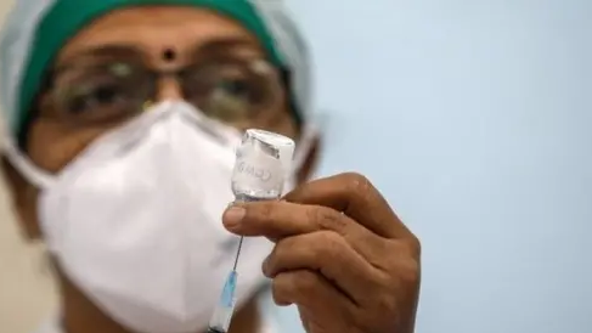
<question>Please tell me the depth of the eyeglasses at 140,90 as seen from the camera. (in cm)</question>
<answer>71 centimeters</answer>
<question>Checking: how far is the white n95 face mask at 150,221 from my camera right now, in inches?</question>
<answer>26 inches</answer>
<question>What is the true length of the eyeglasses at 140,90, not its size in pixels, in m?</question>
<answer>0.14 meters</answer>
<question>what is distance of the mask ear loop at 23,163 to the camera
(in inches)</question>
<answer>29 inches</answer>
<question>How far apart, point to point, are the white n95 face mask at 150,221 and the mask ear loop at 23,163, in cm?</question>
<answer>11 centimeters</answer>
